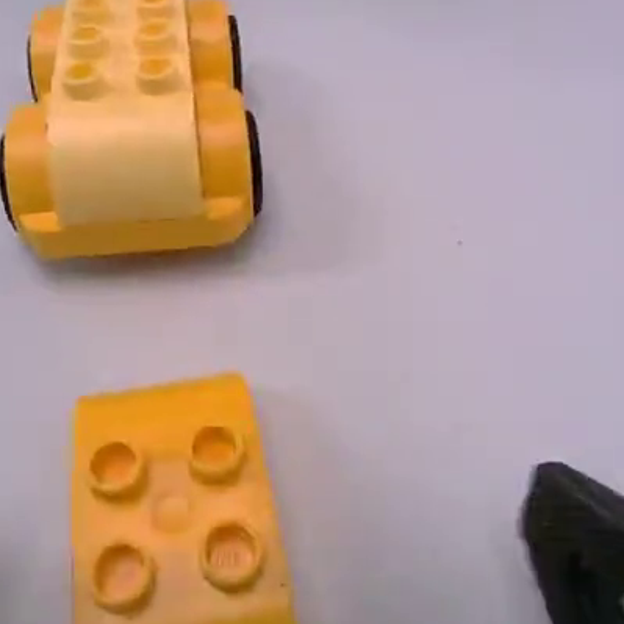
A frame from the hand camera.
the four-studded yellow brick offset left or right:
0.9 cm left
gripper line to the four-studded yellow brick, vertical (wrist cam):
0.2 cm down
